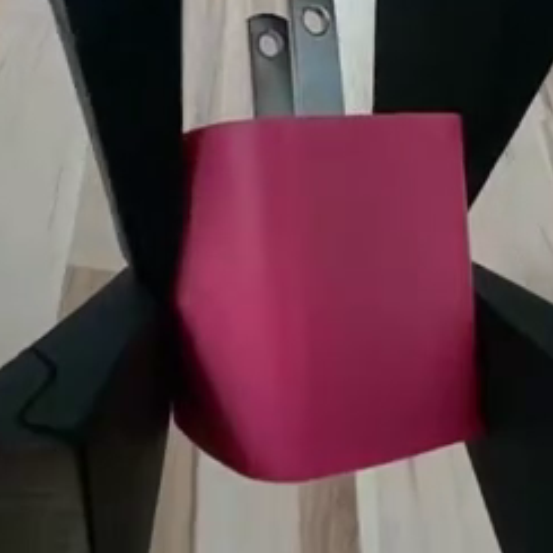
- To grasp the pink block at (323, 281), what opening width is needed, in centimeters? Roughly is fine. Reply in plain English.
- Side to side, the width of the pink block at (323, 281) is about 3 cm.
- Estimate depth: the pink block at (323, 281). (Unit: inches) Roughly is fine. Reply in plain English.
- The depth of the pink block at (323, 281) is 3 in.
